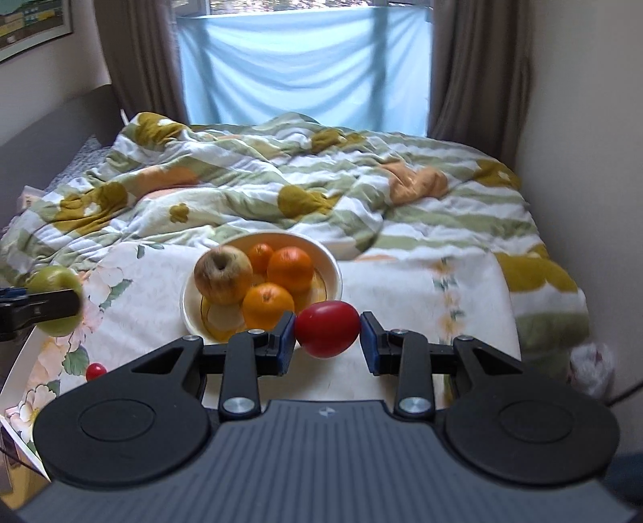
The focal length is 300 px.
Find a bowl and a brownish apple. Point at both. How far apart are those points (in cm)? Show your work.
Bowl: pixel (334, 266), depth ≈ 35.9 cm
Brownish apple: pixel (223, 274), depth ≈ 31.9 cm
Difference in the image plane ≈ 12.3 cm
Depth difference = 35.9 − 31.9 = 4.0 cm
Total distance = √(difference in the image plane² + depth difference²) = √(12.3² + 4.0²) = 12.9 cm
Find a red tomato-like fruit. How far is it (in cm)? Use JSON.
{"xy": [328, 328], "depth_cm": 12.3}
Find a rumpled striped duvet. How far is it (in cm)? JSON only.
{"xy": [281, 181], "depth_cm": 83.5}
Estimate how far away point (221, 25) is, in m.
1.141
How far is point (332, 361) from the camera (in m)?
0.302
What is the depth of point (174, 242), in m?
0.730
